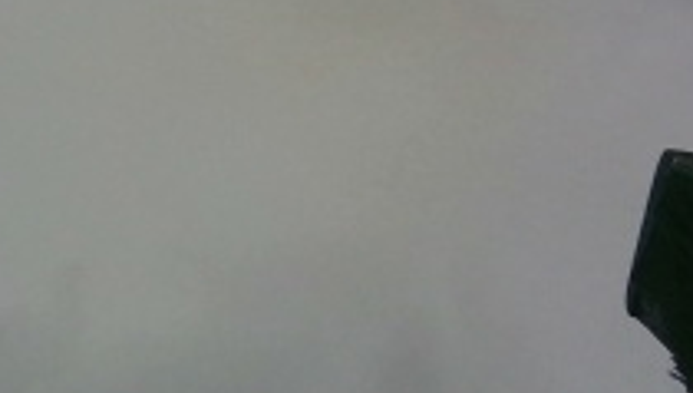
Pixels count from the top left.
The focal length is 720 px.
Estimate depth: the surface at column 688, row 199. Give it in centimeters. about 8cm
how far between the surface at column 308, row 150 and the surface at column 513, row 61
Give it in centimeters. about 10cm
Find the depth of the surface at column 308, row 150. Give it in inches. about 9in
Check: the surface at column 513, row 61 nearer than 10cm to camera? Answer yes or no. no
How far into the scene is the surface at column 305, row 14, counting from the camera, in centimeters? about 29cm
